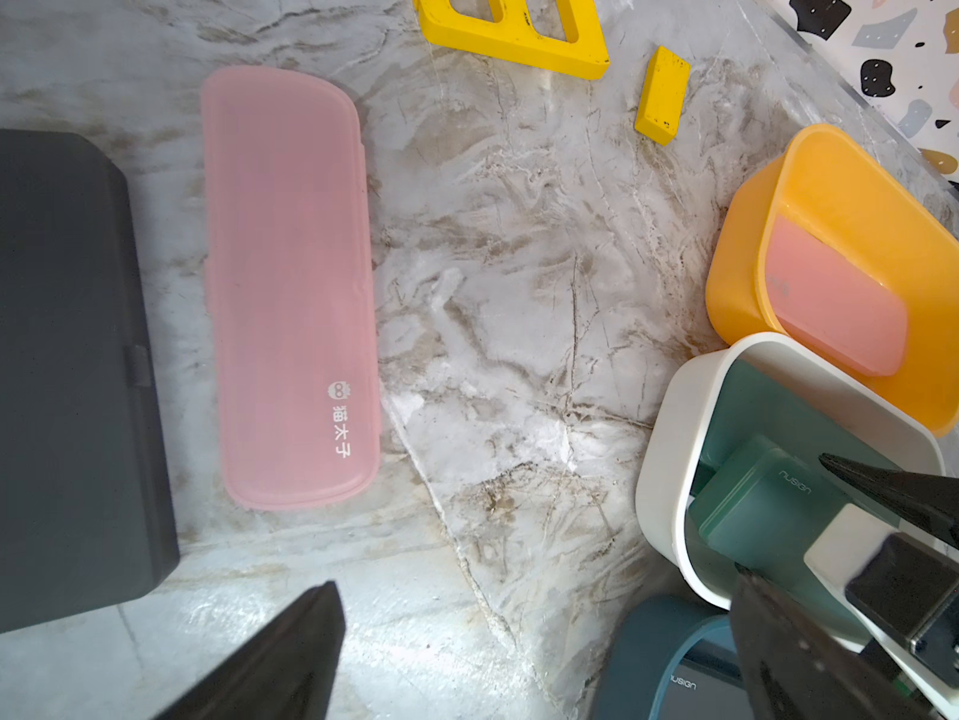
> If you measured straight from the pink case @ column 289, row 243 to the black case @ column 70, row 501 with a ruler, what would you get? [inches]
They're about 5.5 inches apart.
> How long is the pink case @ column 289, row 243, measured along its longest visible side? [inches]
I'd put the pink case @ column 289, row 243 at 8.5 inches.
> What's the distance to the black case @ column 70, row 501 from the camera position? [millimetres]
Approximately 172 millimetres.
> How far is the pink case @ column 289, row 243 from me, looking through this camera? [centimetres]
21.3 centimetres.
